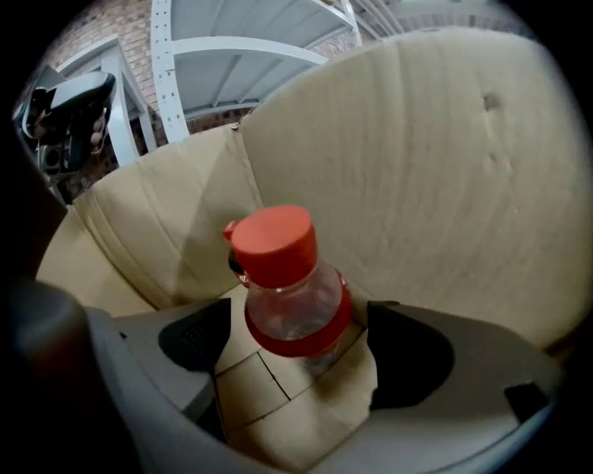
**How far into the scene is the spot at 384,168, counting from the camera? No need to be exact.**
I'd estimate 11 cm.

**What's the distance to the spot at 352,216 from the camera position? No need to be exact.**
About 17 cm from the camera.

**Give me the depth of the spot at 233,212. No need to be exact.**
Close to 30 cm.

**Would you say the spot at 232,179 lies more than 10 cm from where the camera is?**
Yes.

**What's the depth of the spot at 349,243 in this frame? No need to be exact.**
Close to 19 cm.

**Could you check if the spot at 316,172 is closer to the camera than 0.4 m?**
Yes.

